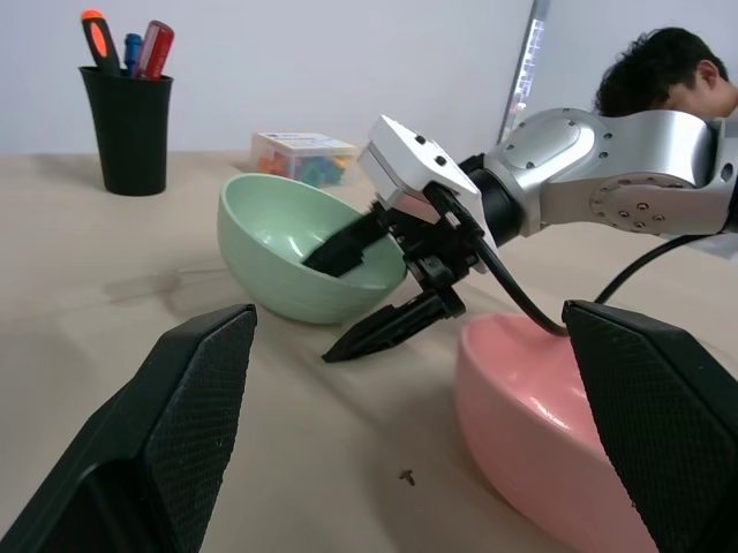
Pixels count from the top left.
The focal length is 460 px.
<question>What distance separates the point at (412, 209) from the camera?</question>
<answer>about 9.3 in</answer>
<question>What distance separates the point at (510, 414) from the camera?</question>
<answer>about 6.3 in</answer>
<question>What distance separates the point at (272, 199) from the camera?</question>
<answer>about 13.6 in</answer>
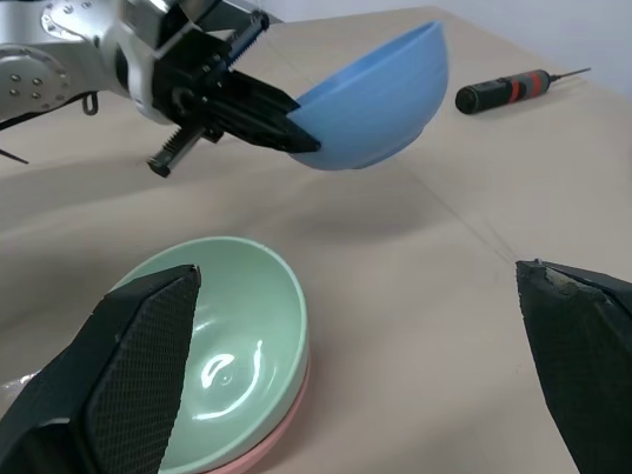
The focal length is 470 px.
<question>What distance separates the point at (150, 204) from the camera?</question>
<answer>about 17.0 in</answer>
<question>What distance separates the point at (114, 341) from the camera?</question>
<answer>about 2.6 in</answer>
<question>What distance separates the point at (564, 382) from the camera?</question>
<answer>about 3.2 in</answer>
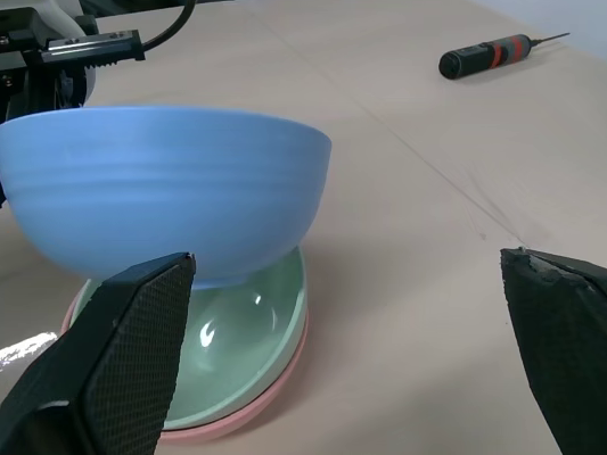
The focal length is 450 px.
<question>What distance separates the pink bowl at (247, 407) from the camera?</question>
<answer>about 8.6 in</answer>
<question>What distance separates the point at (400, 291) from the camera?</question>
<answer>about 13.4 in</answer>
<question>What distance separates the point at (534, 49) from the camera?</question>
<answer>about 26.2 in</answer>
